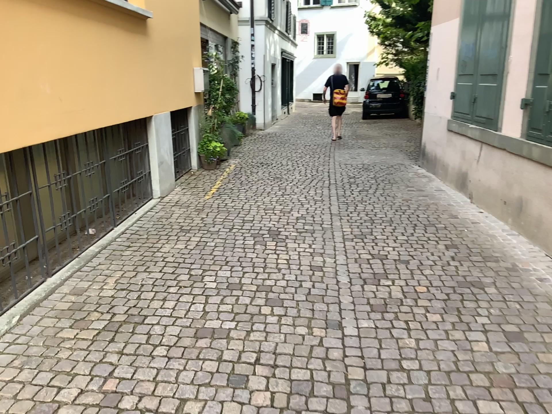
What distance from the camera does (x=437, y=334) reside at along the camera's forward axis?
106 inches

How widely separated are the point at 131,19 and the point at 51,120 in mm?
1877

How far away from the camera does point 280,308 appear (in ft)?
9.85

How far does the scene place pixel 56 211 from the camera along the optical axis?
3.48 metres

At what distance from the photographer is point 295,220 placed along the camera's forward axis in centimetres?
485

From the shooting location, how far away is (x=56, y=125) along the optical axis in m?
3.18

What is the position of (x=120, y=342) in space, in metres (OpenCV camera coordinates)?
(-0.85, 0.76, 2.58)

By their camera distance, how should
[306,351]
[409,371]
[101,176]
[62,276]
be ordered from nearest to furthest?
[409,371]
[306,351]
[62,276]
[101,176]

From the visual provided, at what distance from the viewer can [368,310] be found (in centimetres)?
298

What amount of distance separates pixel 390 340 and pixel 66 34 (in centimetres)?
301

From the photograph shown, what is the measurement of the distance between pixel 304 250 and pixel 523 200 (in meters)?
2.07

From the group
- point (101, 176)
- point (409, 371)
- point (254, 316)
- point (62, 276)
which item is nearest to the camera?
point (409, 371)

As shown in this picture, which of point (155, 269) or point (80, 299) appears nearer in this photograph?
point (80, 299)

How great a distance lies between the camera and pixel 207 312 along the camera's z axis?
293 cm

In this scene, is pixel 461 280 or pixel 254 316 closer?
pixel 254 316

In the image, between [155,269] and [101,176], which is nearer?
[155,269]

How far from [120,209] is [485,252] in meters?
3.39

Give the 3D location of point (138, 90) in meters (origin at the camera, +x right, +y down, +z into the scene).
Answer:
(-1.39, -1.22, 4.78)

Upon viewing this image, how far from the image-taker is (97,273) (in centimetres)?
344

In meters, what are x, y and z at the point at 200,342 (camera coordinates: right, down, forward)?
(-0.40, 0.77, 2.60)

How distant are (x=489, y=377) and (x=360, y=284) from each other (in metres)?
1.18

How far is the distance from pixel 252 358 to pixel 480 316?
147 centimetres

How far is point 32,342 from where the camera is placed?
8.40ft
